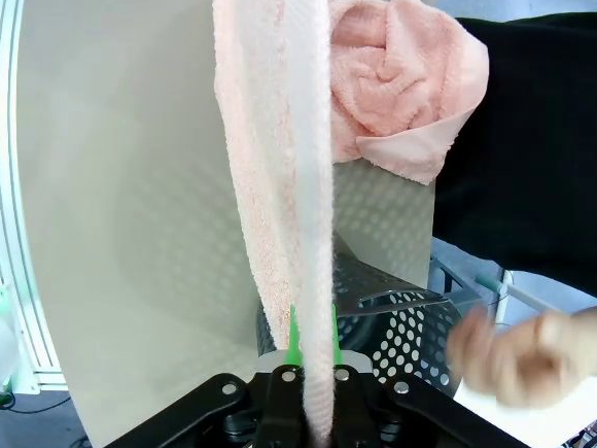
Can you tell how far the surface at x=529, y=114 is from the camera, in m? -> 0.381 m or so.
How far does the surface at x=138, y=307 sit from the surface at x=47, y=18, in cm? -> They're about 41.5 cm apart.
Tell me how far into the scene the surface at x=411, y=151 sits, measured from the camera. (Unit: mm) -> It's roughly 443 mm from the lens.
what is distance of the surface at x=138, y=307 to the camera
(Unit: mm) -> It's about 469 mm away.
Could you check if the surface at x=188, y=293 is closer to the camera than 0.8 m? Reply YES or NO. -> YES
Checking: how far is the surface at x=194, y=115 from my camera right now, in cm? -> 43.6 cm, roughly.
